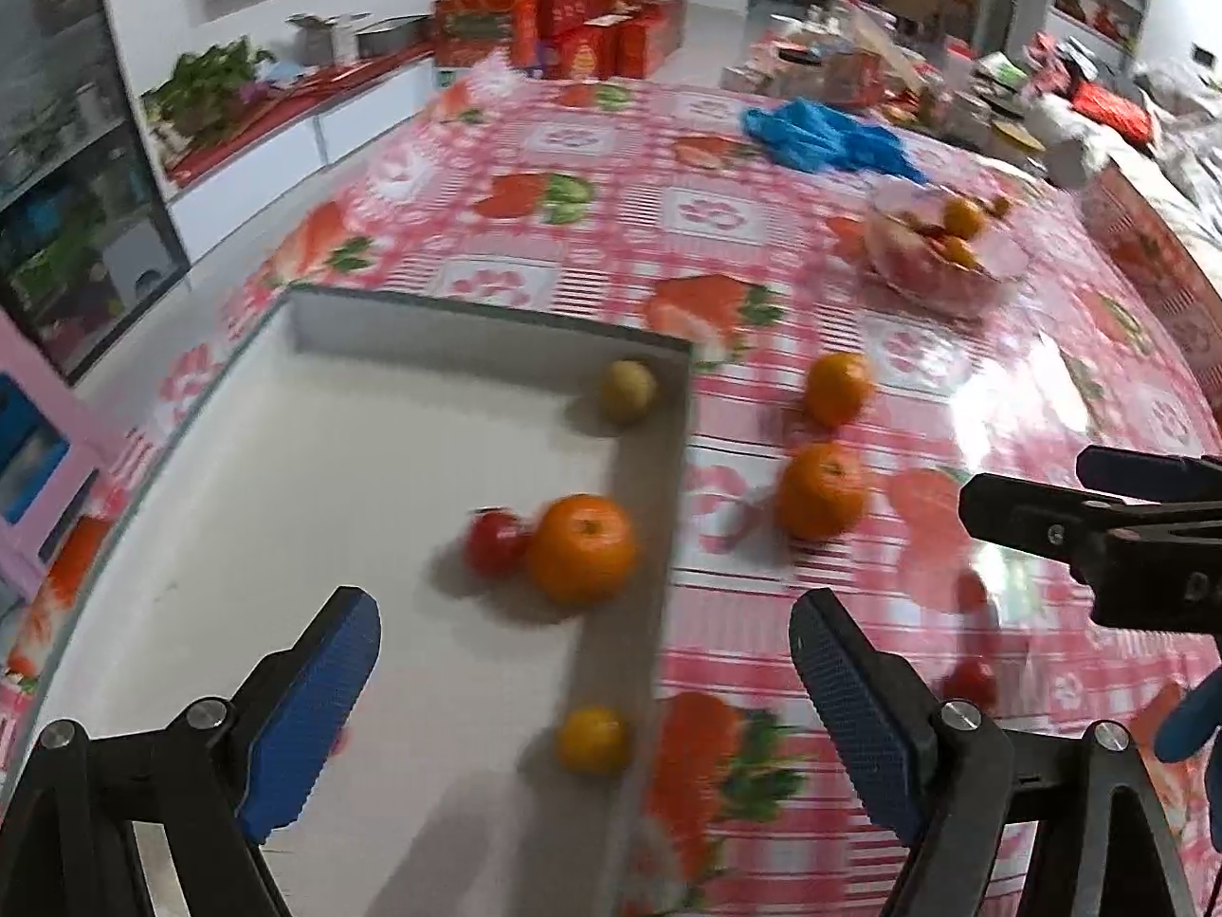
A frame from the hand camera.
> What width must the gripper clear to close on the dark red tomato located at (x=495, y=541)? Answer in cm. Number only.
2.1
> Distance of the tray located at (x=447, y=871) from the lens? Answer in cm. Number only.
13.9
> How wide is the big orange located at (x=585, y=549), so I know how far to open the claw? Answer in cm. Number only.
3.7
> Looking at this photo, what's the depth of the big orange located at (x=585, y=549)? Answer in cm. Number only.
18.6
